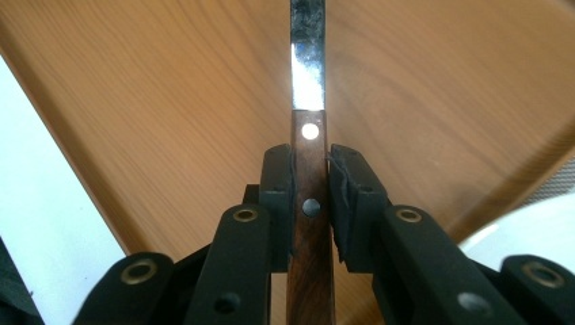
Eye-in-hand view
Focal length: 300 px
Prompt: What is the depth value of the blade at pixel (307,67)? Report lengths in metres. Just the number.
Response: 0.094

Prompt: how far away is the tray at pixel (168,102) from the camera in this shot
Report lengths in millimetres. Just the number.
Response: 164

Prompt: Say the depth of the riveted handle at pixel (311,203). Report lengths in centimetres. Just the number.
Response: 9.2

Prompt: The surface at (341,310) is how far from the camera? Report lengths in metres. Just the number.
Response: 0.135

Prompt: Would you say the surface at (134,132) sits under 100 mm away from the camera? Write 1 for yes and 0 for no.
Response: 0

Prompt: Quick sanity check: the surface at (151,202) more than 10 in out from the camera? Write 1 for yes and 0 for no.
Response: 0

